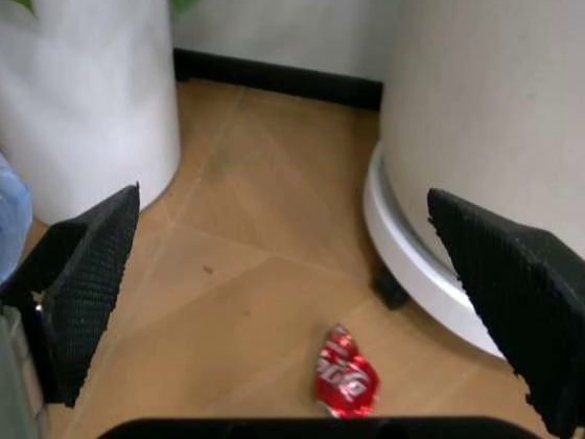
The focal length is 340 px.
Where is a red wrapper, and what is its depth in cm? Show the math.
Location: (345, 382)
Edges: (315, 394), (366, 360)
Size in the image = sqrt((366 - 315)^2 + (394 - 360)^2) = 61 px
Real size ≈ 7.6 cm
Distance = focal length * real size / size in the image = 340 * 7.6 / 61 = 42.4 cm
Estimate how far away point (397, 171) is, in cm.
49.8
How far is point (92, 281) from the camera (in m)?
0.09
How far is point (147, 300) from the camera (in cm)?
56.7
